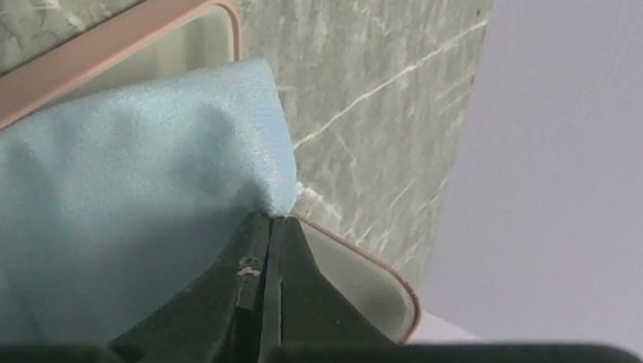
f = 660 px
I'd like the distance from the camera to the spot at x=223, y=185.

Approximately 15 centimeters.

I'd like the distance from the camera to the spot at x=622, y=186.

Approximately 53 centimeters.

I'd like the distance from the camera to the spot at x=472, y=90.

Approximately 55 centimeters.

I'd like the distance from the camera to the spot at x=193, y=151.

Approximately 15 centimeters.

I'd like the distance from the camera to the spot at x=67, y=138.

Approximately 15 centimeters.

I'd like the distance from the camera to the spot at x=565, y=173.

Approximately 55 centimeters.

